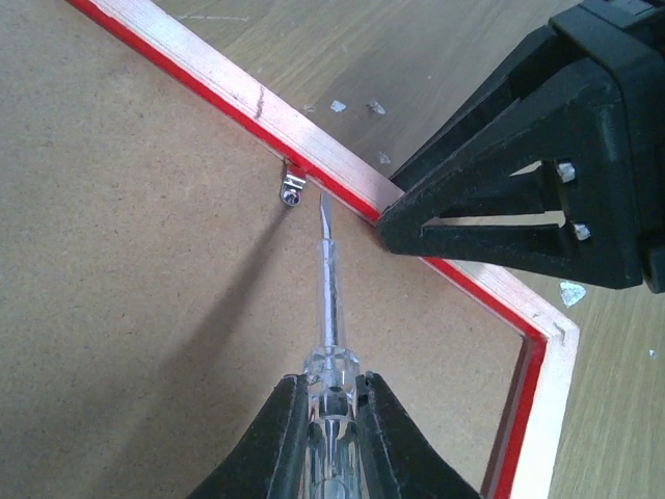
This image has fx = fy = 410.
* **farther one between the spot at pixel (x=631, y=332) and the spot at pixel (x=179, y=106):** the spot at pixel (x=631, y=332)
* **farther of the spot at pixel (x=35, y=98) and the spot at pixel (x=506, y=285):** the spot at pixel (x=506, y=285)
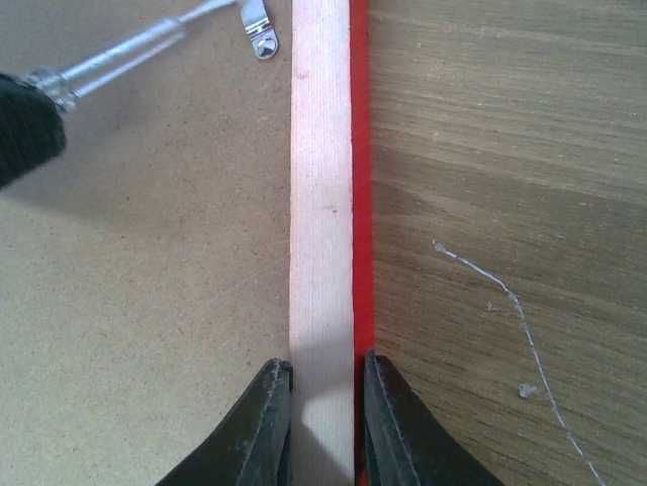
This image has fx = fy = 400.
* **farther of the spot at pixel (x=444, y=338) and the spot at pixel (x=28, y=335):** the spot at pixel (x=28, y=335)
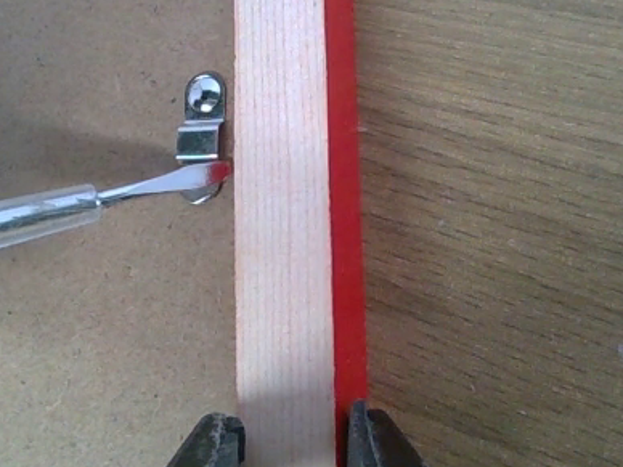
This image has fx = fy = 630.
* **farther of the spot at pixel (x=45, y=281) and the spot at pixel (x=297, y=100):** the spot at pixel (x=45, y=281)
